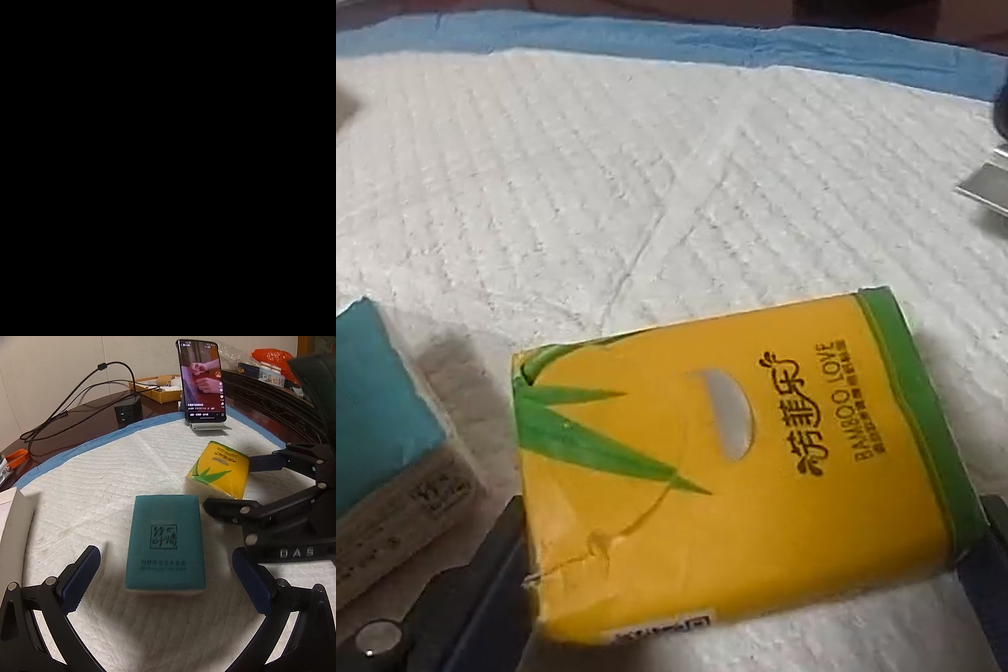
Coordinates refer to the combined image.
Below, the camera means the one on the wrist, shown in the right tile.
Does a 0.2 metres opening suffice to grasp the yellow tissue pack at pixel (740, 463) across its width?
Yep.
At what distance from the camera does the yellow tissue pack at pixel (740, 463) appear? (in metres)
About 0.102 metres.
